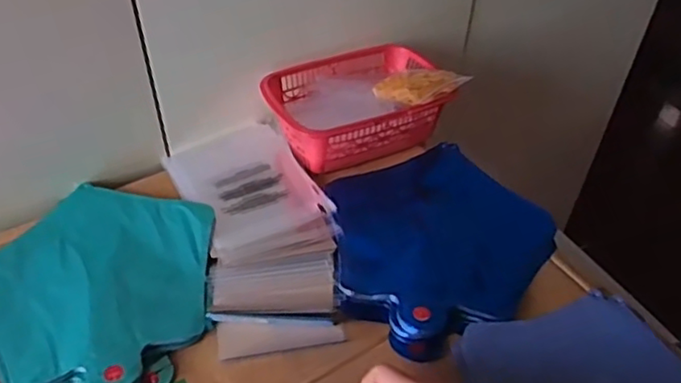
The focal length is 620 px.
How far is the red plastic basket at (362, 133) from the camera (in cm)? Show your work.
Edges: (289, 143), (454, 93)
Real size: about 21.2 cm
Size in pixels = sqrt((454 - 289)^2 + (143 - 93)^2) = 172 px
Distance = focal length * real size / size in pixels = 620 * 21.2 / 172 = 76.4 cm
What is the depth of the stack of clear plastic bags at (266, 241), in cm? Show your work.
Edges: (237, 128), (300, 347)
Real size: about 24.7 cm
Size in pixels = sqrt((300 - 237)^2 + (347 - 128)^2) = 228 px
Distance = focal length * real size / size in pixels = 620 * 24.7 / 228 = 67.2 cm
